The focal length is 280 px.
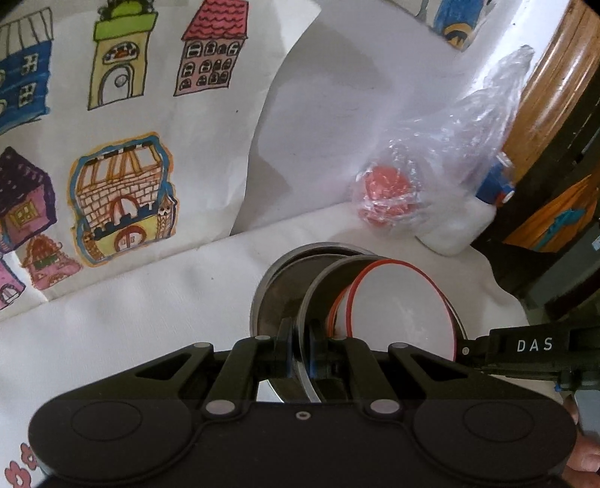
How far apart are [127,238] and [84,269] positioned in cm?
4.7

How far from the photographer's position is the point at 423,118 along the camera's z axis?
0.242 metres

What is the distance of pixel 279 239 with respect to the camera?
0.924ft

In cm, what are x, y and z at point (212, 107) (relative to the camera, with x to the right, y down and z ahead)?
(-5.7, -9.6, 15.3)

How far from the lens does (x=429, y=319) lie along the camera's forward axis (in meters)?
0.167

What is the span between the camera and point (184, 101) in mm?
137

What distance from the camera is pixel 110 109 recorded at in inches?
4.30

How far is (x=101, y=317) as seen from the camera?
0.580ft

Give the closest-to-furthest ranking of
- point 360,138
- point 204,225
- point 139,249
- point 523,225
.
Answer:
point 139,249 < point 204,225 < point 360,138 < point 523,225

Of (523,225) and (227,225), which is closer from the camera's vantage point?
(227,225)

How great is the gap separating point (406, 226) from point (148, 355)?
302 millimetres

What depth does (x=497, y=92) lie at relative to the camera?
0.560 ft

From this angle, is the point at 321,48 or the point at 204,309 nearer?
the point at 321,48

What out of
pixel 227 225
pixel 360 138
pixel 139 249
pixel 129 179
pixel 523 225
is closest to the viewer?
pixel 129 179

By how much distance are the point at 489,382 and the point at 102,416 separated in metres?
0.101

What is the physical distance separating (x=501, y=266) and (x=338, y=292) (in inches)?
34.54

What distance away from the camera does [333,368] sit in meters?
0.102

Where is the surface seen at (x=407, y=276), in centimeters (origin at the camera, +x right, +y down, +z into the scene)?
(6.6, 1.1, 16.9)

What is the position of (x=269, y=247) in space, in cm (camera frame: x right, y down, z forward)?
(-3.2, -1.1, 27.1)

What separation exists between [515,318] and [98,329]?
0.511 m

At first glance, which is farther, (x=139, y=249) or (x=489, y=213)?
(x=489, y=213)

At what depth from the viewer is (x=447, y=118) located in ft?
0.707

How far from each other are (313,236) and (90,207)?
0.218m
